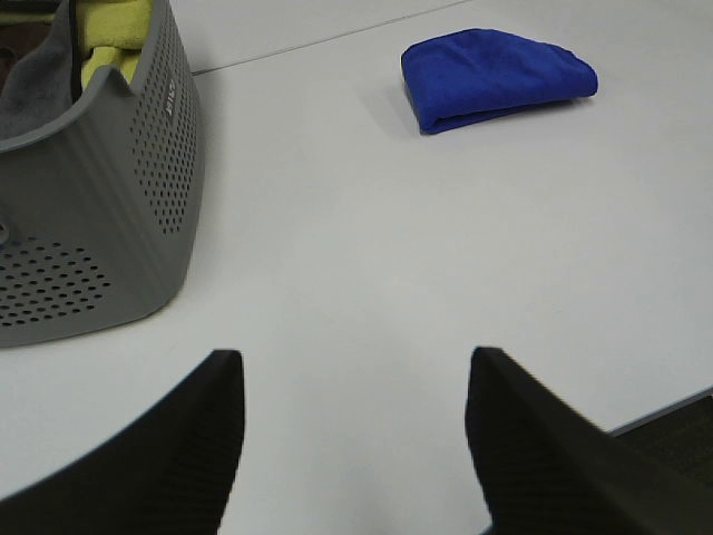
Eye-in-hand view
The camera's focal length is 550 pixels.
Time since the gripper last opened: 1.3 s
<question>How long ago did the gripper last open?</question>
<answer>The gripper last opened 1.3 s ago.</answer>
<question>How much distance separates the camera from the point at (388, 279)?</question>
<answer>45.0 centimetres</answer>
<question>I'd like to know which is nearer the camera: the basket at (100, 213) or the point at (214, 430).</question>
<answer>the point at (214, 430)</answer>
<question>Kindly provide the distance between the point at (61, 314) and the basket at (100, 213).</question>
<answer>10.7 centimetres</answer>
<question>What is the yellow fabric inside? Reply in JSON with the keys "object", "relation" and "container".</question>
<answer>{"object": "yellow fabric", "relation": "in", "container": "grey basket"}</answer>
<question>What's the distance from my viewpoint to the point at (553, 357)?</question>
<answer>39.2 centimetres</answer>
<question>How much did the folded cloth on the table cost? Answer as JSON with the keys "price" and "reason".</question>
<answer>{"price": null, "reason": "The price can't be told from the photo."}</answer>
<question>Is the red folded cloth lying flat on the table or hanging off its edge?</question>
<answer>The folded cloth is blue, not red, and it is lying on the table.</answer>
